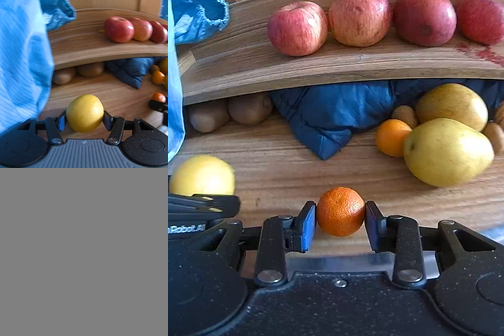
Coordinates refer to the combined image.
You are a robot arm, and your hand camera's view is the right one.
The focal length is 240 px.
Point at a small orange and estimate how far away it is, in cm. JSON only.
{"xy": [341, 212], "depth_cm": 12.8}
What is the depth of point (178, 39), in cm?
22.0
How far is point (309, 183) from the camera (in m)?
0.212
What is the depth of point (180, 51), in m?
0.268
